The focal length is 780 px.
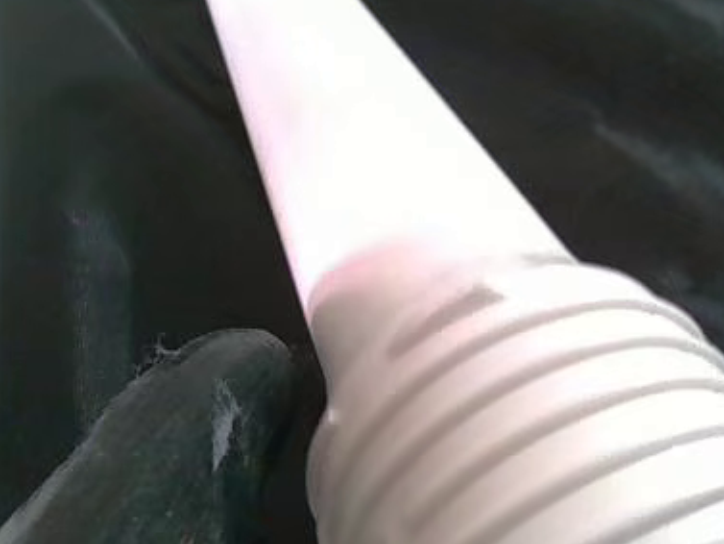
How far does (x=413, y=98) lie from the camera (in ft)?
0.394

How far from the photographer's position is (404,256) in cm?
9.3

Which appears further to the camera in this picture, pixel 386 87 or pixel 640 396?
pixel 386 87

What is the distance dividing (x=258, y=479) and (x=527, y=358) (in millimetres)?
33

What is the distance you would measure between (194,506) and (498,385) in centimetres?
2.8

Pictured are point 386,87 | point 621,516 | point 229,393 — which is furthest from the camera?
point 386,87

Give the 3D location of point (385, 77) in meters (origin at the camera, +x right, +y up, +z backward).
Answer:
(0.004, 0.031, -0.125)

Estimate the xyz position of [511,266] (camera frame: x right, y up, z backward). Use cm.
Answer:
(1.5, 0.1, -7.6)

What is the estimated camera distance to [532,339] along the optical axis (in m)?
0.066

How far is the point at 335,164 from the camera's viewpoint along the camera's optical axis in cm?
11.5

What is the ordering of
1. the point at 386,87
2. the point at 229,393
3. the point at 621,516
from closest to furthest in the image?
the point at 621,516 → the point at 229,393 → the point at 386,87

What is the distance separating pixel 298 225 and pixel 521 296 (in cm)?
5.3

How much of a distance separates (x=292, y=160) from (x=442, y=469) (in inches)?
2.85

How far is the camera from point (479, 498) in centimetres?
6.0

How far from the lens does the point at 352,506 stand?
0.072 meters

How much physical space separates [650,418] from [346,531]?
0.098 feet

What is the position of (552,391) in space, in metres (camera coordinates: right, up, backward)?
(0.016, -0.010, -0.062)

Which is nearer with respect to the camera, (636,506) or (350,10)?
(636,506)

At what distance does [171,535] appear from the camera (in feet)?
0.213

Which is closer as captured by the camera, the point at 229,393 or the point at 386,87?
the point at 229,393

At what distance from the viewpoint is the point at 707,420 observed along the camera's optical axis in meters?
0.061

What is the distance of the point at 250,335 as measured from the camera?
92 mm
